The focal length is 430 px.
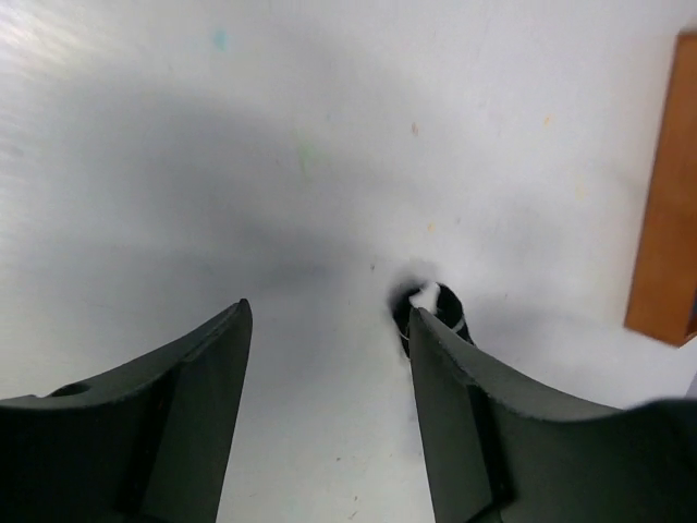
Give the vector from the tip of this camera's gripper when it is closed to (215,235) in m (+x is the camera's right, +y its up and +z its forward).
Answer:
(-0.051, 0.030, 0.036)

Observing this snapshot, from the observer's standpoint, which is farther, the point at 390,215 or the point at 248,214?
the point at 390,215

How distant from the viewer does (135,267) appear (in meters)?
0.17

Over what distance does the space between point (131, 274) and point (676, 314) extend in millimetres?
430

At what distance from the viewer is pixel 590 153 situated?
0.30 m

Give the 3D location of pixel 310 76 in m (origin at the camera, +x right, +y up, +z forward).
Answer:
(-0.016, 0.082, 0.185)

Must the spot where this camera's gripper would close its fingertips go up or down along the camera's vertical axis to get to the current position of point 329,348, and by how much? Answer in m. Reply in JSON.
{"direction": "down", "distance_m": 0.029}

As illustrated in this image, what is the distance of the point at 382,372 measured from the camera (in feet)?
0.86

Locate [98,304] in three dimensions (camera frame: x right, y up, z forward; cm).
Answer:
(-9.9, -1.6, 16.9)

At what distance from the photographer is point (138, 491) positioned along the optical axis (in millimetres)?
72

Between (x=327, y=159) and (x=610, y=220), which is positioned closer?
(x=327, y=159)

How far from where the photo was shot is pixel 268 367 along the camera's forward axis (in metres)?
0.22

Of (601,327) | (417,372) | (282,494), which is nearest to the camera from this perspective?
(417,372)

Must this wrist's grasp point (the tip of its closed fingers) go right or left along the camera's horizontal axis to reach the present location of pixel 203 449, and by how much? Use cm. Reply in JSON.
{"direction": "left", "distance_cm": 2.9}

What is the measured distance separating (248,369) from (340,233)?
0.271 feet

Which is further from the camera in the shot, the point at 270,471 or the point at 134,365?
the point at 270,471

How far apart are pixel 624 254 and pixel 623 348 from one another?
0.12m

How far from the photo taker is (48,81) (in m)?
0.14

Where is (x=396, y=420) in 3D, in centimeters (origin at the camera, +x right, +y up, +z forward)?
(3.3, -10.4, 28.4)

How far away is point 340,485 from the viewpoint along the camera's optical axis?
276mm

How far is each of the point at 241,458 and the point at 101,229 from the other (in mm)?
140

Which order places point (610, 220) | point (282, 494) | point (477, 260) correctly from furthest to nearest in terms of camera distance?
point (610, 220) > point (477, 260) > point (282, 494)

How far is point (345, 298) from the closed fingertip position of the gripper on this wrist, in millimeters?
82

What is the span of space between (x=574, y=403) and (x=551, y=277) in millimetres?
284

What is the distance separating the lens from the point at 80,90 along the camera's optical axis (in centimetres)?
14.6

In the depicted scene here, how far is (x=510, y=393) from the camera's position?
0.246 ft

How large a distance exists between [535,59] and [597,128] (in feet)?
0.29
